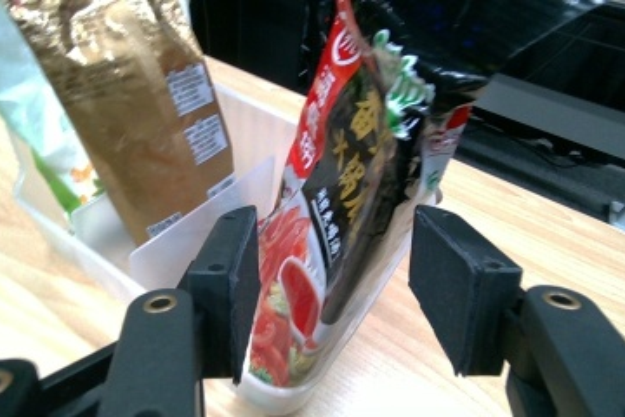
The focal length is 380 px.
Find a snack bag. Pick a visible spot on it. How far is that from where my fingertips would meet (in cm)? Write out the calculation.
Where the fingertips would meet: pixel (333, 230), depth ≈ 11.2 cm
Snack bag: pixel (115, 47), depth ≈ 19.8 cm
Ahead = object depth - fingertip depth = 19.8 - 11.2 = 8.6 cm
Right of the fingertips ≈ -10.8 cm
Down from the fingertips ≈ -9.1 cm
Total distance = √(ahead² + right² + down²) = √(8.6² + (-10.8)² + (-9.1)²) = 16.5 cm
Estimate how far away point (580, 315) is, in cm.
6.0
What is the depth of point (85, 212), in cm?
22.5
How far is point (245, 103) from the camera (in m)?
0.28
